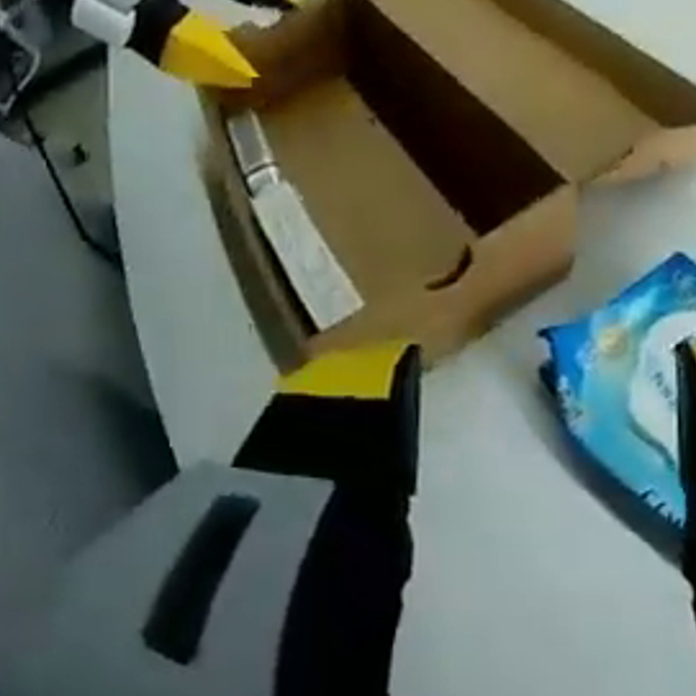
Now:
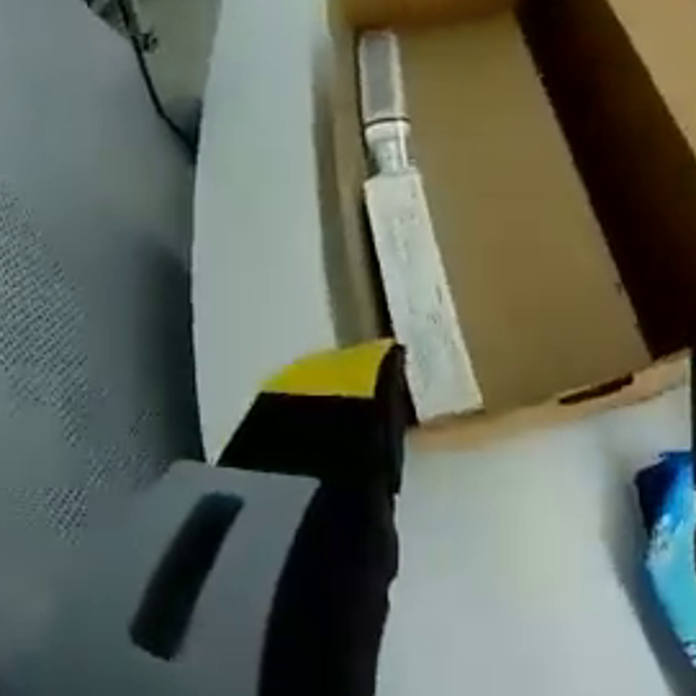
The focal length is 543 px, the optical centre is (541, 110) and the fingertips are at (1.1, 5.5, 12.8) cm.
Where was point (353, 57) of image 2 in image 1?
[225, 136]
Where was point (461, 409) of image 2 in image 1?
[349, 313]
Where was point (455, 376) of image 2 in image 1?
[343, 296]
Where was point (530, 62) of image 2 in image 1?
[363, 107]
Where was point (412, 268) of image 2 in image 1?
[298, 243]
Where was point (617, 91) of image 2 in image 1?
[435, 101]
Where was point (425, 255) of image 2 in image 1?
[306, 232]
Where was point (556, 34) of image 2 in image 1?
[381, 81]
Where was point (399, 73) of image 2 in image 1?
[263, 136]
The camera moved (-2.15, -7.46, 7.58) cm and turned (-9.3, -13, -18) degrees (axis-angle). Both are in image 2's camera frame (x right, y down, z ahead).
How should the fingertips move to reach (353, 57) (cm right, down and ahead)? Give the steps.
Match in image 1: (225, 136)
Lens distortion: too large to triangulate
Depth ≈ 33.9 cm
Right of the camera ≈ -12.4 cm
Down from the camera ≈ -3.4 cm
Offset = (right, down, depth) - fingertips = (-12.4, -3.4, 33.9) - (1.1, 5.5, 12.8) = (-13.5, -8.9, 21.1) cm
Is that point where the fingertips would close? no
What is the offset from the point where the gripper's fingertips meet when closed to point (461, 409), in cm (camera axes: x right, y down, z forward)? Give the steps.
Match in image 1: (349, 313)
Lens distortion: too large to triangulate
Depth ≈ 18.3 cm
Right of the camera ≈ -3.1 cm
Down from the camera ≈ 11.5 cm
Offset = (right, down, depth) - fingertips = (-3.1, 11.5, 18.3) - (1.1, 5.5, 12.8) = (-4.2, 6.0, 5.5) cm
Is that point where the fingertips would close? no
